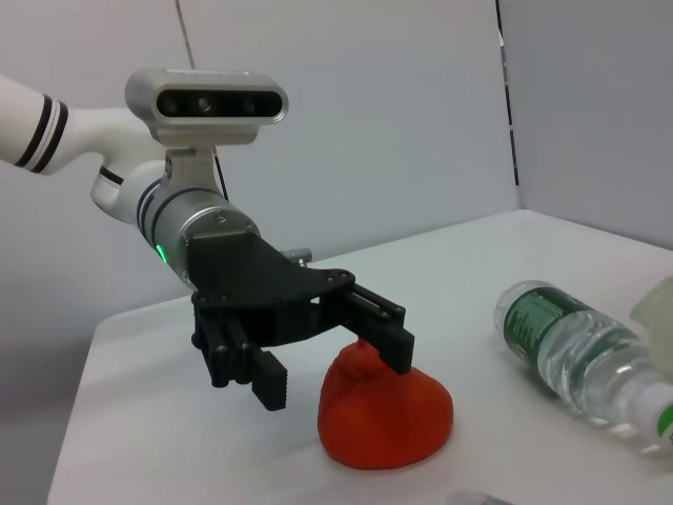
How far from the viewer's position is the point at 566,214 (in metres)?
0.831

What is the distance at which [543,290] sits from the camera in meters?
0.463

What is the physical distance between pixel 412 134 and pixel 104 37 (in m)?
0.401

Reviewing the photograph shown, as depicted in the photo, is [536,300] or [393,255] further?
[393,255]

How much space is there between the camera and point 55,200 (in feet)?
2.561

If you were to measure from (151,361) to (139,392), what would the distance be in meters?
0.065

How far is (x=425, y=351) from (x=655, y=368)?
20.5 centimetres

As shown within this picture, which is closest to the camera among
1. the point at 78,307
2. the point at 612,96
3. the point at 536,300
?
the point at 536,300

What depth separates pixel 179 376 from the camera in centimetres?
59.4

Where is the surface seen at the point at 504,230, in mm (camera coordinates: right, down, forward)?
(211, -30, 838)

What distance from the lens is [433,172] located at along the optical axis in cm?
88.7

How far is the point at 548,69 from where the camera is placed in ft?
2.579

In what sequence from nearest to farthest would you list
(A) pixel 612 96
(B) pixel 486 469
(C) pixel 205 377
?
(B) pixel 486 469
(C) pixel 205 377
(A) pixel 612 96

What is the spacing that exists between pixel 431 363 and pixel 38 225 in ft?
1.728

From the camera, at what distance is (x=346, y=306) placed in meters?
0.354

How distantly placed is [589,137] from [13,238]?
695 mm

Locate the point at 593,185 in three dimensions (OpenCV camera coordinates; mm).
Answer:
(298, -81, 763)

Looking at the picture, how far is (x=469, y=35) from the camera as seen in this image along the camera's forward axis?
2.789ft

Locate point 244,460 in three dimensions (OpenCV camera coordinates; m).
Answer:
(-0.068, 0.142, 0.442)

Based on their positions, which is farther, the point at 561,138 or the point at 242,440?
the point at 561,138

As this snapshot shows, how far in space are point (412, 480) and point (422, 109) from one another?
0.581 m

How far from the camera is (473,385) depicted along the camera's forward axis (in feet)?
1.574

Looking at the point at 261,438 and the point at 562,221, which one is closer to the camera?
the point at 261,438
